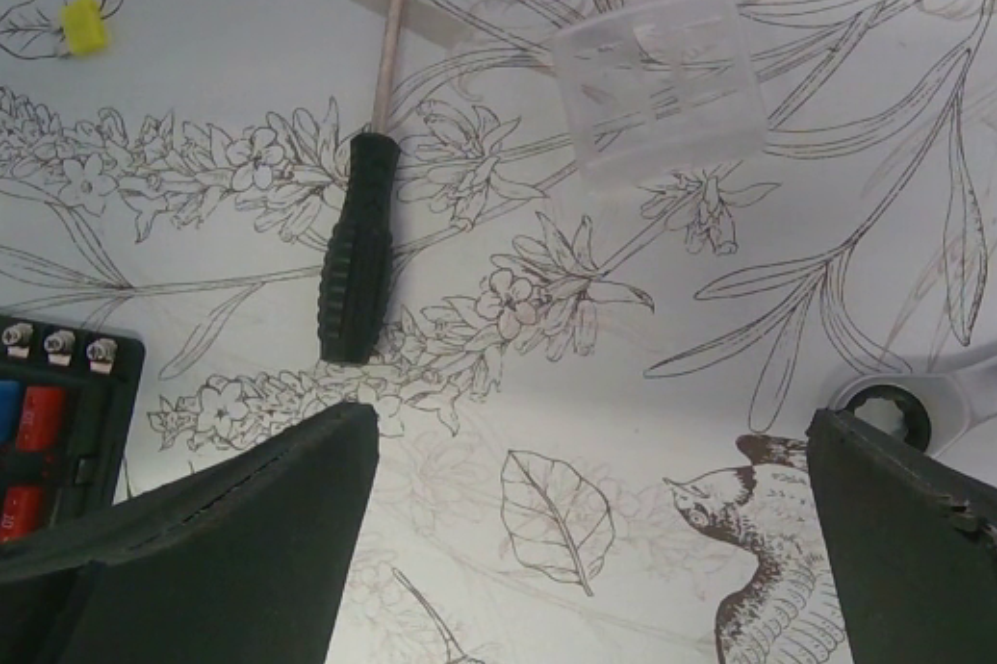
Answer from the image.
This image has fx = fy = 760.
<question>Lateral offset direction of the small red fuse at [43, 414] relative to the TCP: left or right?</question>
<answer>With respect to the fingers, the small red fuse at [43, 414] is located on the left.</answer>
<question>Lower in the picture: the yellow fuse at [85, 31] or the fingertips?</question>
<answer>The fingertips are lower in the picture.</answer>
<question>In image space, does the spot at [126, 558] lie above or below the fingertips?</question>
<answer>The spot at [126, 558] appears below the fingertips in the photo.</answer>
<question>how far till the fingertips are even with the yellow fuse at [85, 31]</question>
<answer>In the pointing direction, the distance still to close between the jaws and the yellow fuse at [85, 31] is 17 cm.</answer>
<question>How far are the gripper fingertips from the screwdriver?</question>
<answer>From the fingertips, the distance to the screwdriver comes to 11 cm.</answer>
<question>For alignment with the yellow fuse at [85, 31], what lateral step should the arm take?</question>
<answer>Lining my fingers up with the yellow fuse at [85, 31] takes a sideways move of 18 cm left.</answer>
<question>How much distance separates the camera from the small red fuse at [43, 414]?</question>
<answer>The distance between the lens and the small red fuse at [43, 414] is 23 cm.</answer>
